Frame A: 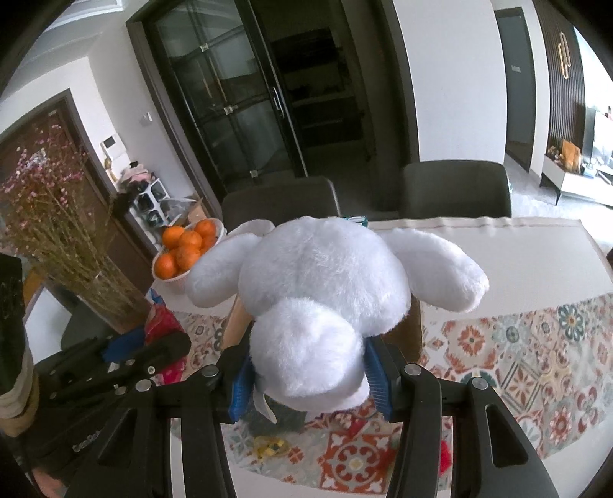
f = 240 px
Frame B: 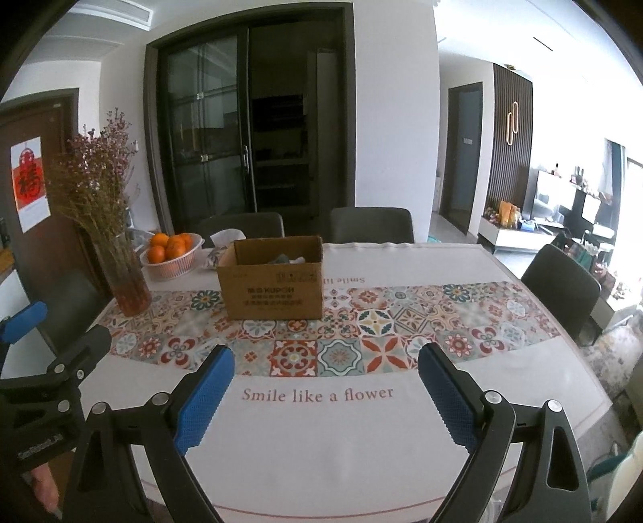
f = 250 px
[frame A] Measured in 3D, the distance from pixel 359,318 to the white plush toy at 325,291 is 1.6 centimetres.
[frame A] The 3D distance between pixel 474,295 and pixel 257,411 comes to 34.4 centimetres.
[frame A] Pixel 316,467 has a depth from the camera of 24.8 centimetres.
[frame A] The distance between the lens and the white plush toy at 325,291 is 8.0 centimetres.
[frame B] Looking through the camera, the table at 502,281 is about 69.5 centimetres away.
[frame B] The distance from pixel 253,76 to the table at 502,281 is 194.7 centimetres.
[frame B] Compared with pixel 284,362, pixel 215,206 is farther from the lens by 128.4 centimetres.
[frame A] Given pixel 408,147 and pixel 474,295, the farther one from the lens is pixel 408,147.
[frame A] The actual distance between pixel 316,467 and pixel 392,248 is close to 33.9 centimetres.
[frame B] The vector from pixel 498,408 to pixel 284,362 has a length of 45.0 centimetres.
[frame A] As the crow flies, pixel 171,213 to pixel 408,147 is 172.0 centimetres.
